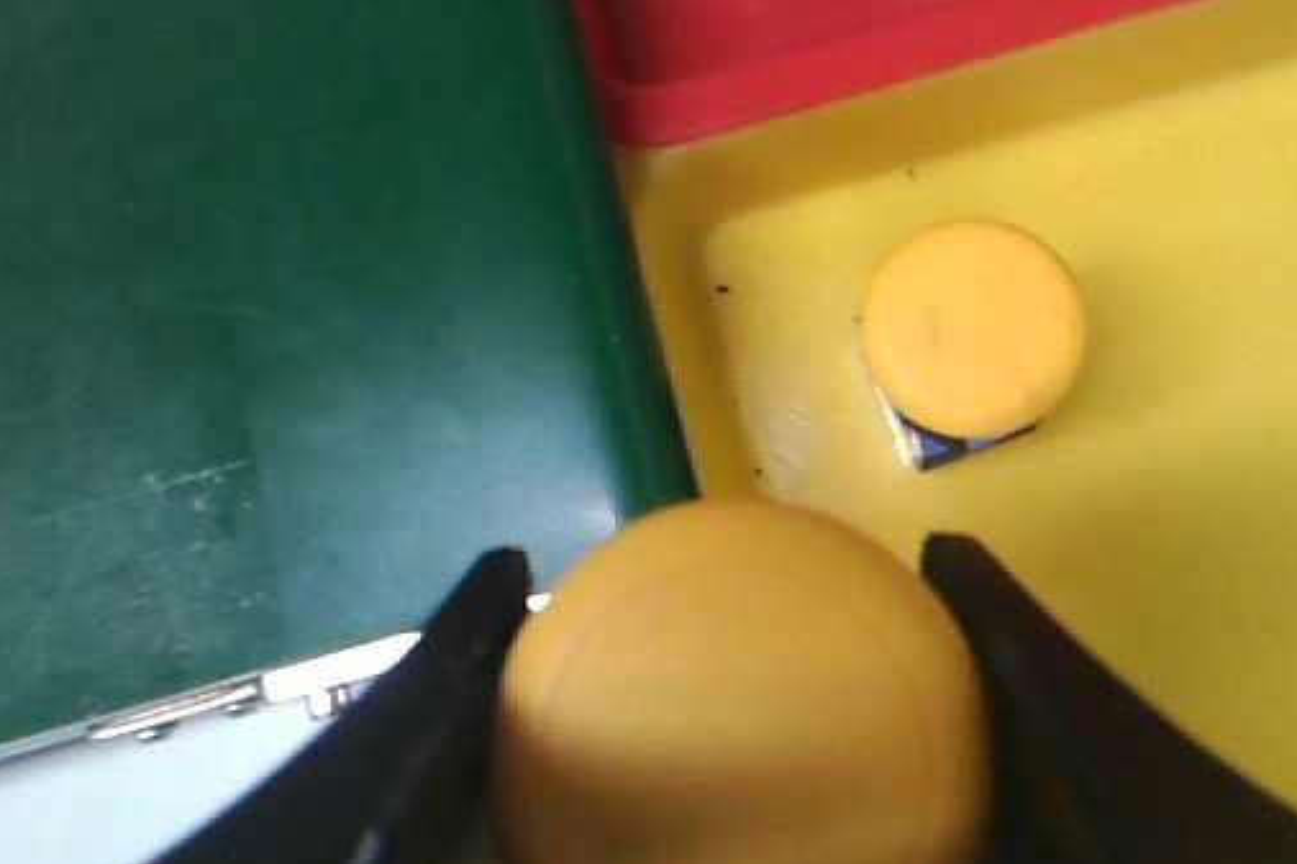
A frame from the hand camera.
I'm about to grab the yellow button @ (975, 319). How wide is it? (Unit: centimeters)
3.7 centimeters
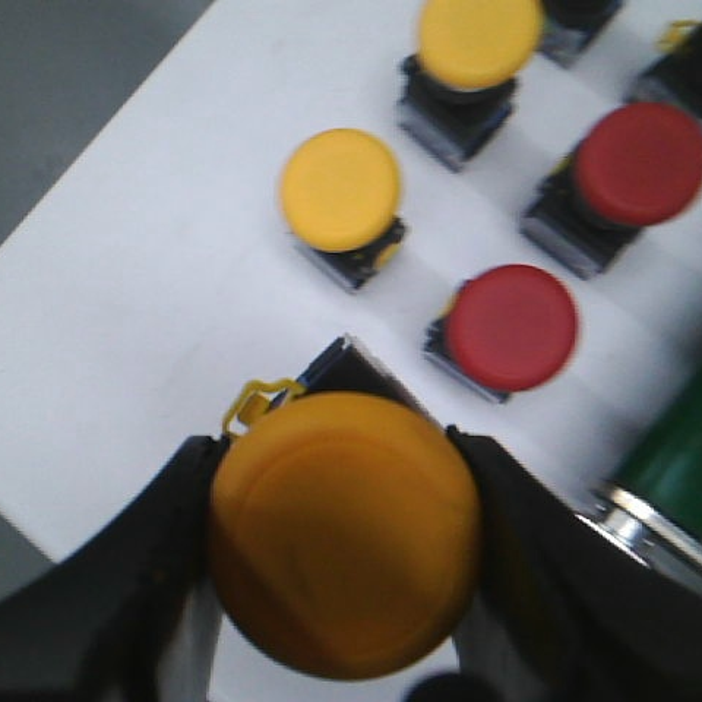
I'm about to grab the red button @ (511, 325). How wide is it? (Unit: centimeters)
3.5 centimeters
